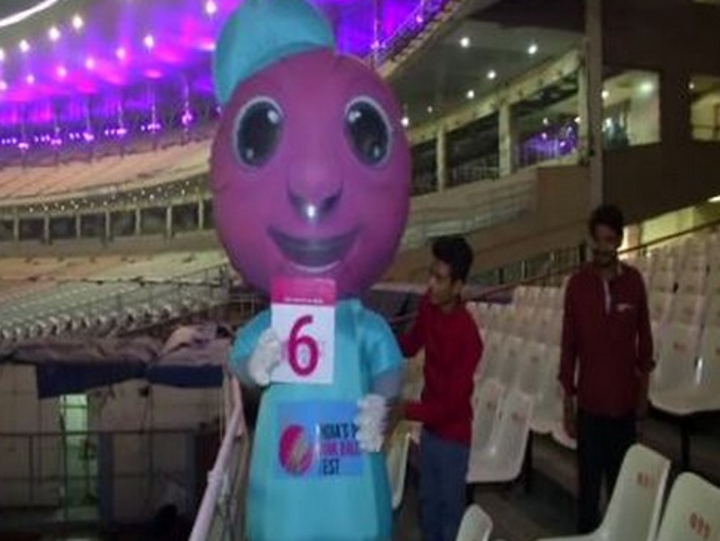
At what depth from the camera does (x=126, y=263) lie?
33.7 m

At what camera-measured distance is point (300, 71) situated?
12.0 ft

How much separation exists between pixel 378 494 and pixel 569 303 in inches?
48.5

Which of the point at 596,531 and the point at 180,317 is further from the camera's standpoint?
the point at 180,317

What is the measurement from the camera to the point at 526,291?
9.38 metres

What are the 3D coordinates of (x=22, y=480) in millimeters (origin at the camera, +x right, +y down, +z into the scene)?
(-3469, 2166, 9621)

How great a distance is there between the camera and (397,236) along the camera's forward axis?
12.3ft

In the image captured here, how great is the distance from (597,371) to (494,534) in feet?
4.05

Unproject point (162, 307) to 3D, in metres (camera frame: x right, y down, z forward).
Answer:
(-4.13, 0.77, 19.64)

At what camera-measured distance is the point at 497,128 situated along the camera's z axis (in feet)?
81.5

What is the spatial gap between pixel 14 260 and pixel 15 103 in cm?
1674

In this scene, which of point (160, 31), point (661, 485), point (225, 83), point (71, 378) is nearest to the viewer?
point (661, 485)

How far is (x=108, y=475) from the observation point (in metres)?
9.47

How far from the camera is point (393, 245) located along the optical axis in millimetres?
3724

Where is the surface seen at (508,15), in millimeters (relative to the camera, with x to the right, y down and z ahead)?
(2807, -4809, 17988)

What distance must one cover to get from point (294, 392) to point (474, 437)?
2078 millimetres

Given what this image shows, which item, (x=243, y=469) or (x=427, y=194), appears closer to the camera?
(x=243, y=469)

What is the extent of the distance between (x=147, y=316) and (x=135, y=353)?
8870mm

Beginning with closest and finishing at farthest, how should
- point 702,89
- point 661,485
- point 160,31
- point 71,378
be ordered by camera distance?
point 661,485 < point 71,378 < point 702,89 < point 160,31

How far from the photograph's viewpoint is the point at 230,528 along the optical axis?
12.2 ft

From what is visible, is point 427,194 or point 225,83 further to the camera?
point 427,194

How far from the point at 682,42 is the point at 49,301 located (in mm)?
17346

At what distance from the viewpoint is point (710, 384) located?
17.0ft
